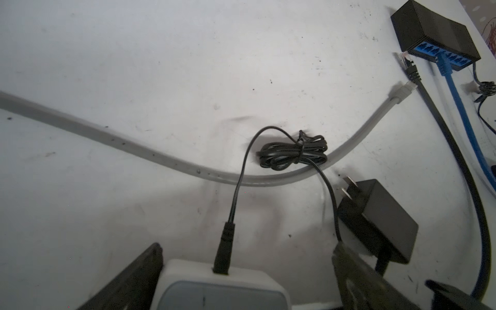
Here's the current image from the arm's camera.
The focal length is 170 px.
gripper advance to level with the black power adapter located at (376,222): 26 millimetres
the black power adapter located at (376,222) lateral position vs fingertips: 93 millimetres right
